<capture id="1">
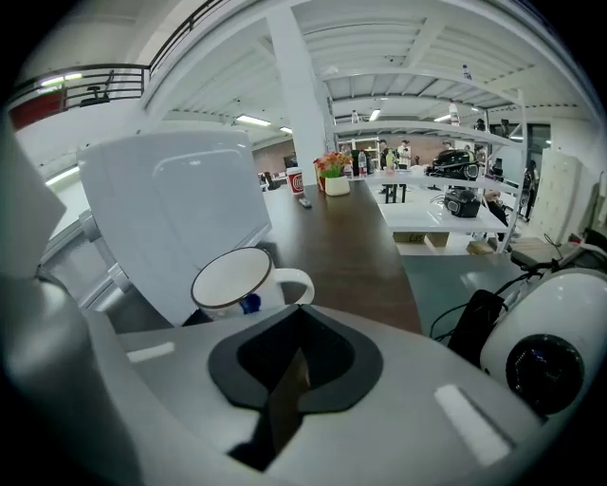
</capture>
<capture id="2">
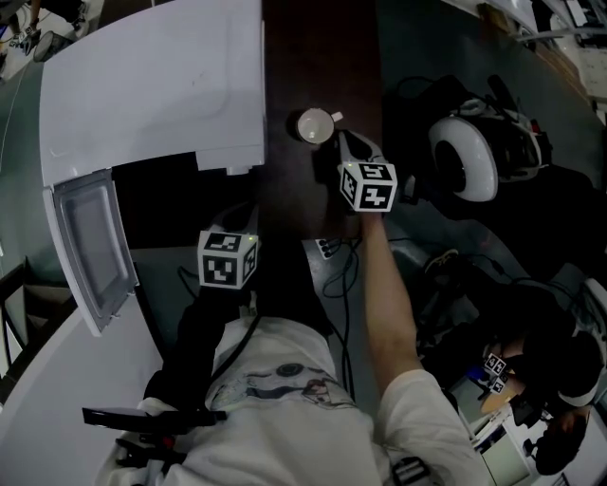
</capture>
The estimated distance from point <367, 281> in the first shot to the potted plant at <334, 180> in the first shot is 490 millimetres.
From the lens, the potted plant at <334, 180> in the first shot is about 563 millimetres away.
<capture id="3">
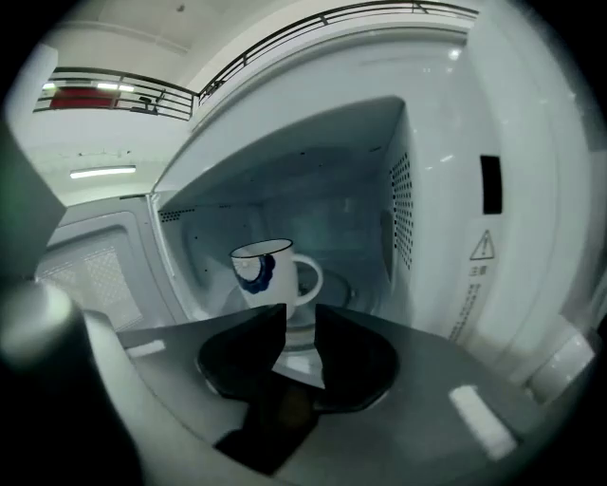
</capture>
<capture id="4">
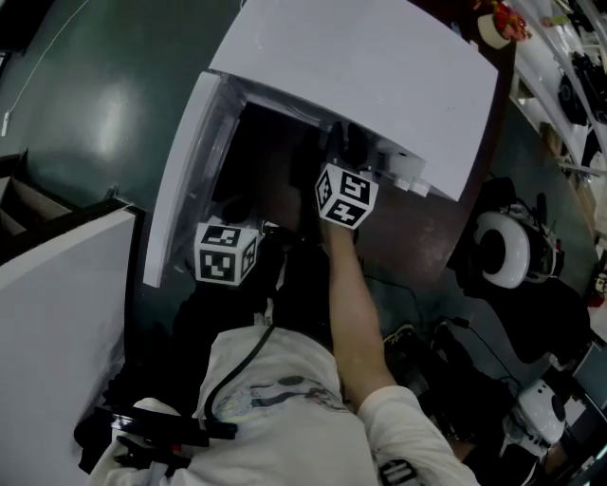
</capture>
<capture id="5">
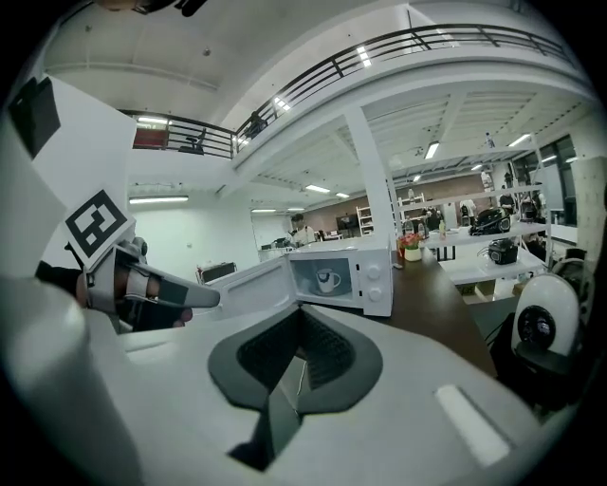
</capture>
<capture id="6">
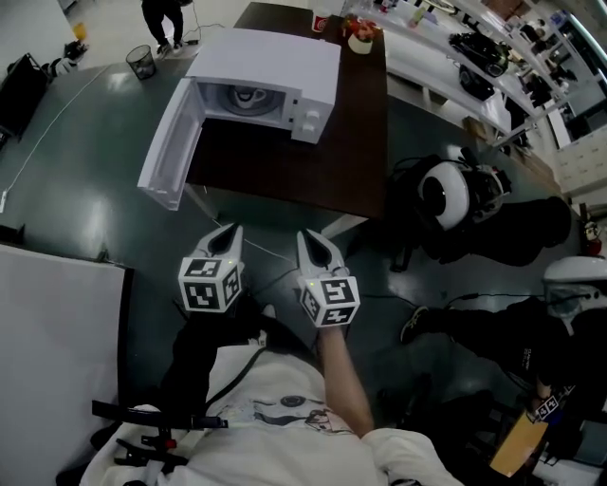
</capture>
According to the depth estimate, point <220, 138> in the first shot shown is 197 millimetres from the camera.
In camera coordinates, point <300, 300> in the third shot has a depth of 137 millimetres.
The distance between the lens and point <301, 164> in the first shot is 977 millimetres.
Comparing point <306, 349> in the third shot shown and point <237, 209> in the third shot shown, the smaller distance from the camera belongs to point <306, 349> in the third shot shown.
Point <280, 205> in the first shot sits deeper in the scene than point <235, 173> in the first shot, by 354 millimetres.
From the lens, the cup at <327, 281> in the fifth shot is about 569 millimetres away.
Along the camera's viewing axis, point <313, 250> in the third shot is 353 millimetres out.
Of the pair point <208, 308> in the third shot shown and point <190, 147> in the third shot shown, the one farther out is point <208, 308> in the third shot shown.
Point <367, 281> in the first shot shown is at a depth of 178 millimetres.
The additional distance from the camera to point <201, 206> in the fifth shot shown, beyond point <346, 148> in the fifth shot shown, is 883 millimetres.
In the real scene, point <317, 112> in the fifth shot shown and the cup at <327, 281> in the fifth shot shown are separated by 1881 millimetres, point to point.
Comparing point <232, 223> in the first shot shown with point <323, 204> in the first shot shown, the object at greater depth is point <323, 204> in the first shot shown.
